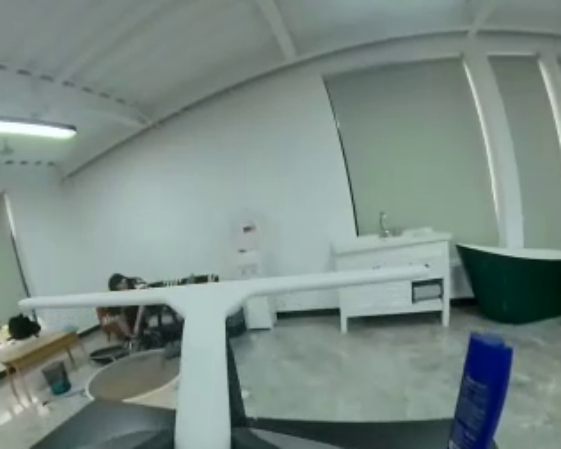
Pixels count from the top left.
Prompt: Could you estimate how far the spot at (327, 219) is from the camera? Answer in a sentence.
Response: The z-distance from the camera to the spot at (327, 219) is 2.88 metres.

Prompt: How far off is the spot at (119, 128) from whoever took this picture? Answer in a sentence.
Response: The z-distance from the camera to the spot at (119, 128) is 3.18 metres.

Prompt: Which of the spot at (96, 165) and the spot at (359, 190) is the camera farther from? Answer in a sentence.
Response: Ranking the spot at (96, 165) and the spot at (359, 190) by depth, the farther comes out as the spot at (96, 165).

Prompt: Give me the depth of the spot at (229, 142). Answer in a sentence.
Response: The camera sees the spot at (229, 142) at a depth of 3.06 metres.

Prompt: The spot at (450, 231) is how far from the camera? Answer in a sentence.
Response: Along the camera's viewing axis, the spot at (450, 231) is 2.72 metres out.

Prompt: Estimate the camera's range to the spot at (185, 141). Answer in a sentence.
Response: Looking through the camera, the spot at (185, 141) is about 3.17 metres away.

